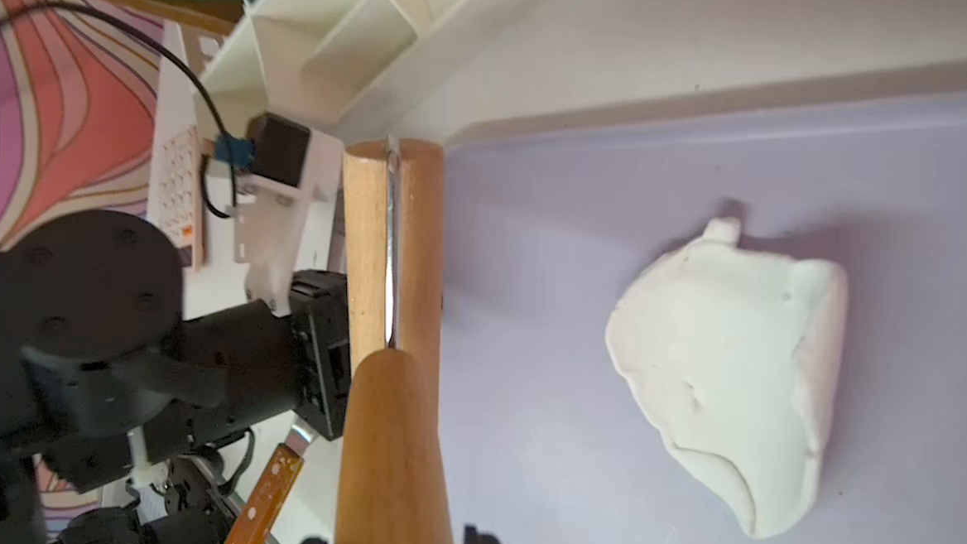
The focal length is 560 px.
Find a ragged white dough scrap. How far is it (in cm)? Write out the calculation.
Location: (724, 327)
Edge pixels: (667, 447), (846, 277)
Size in pixels = √((846 − 667)² + (447 − 277)²) = 247 px
Real size ≈ 9.7 cm
Depth = focal length × real size ÷ size in pixels = 560 × 9.7 ÷ 247 = 22.0 cm
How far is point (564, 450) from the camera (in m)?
0.29
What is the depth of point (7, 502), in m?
0.21
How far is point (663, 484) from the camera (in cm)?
25.5
